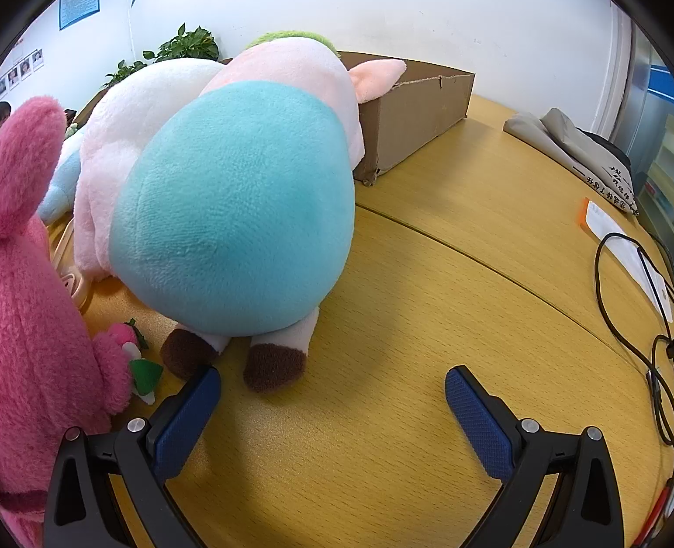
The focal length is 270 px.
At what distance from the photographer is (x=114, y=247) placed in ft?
0.207

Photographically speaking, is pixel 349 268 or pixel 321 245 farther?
pixel 349 268

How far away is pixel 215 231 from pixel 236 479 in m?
0.095

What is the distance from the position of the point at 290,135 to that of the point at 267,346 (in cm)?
7.6

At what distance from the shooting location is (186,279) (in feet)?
0.221

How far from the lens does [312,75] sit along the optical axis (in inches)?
3.60

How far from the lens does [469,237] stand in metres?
0.167

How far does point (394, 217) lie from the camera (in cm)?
17.8

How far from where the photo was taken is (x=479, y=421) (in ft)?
0.234

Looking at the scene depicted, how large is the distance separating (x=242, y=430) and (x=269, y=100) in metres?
0.125

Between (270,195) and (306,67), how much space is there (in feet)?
0.234

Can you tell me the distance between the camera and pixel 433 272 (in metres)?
0.147

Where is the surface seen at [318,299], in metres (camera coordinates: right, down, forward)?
(-0.007, 0.009, 0.099)

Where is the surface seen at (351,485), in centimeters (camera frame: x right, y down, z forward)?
(0.6, 8.1, 8.0)

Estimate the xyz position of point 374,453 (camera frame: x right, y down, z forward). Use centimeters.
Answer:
(1.5, 7.1, 8.8)

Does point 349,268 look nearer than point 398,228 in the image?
Yes

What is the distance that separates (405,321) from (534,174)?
0.291 metres

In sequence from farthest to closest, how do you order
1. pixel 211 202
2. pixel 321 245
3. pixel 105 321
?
pixel 105 321, pixel 321 245, pixel 211 202

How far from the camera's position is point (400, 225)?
172 mm

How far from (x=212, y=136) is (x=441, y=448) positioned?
139 mm

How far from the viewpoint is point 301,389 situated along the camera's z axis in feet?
0.347

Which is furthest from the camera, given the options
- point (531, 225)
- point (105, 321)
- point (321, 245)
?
point (531, 225)
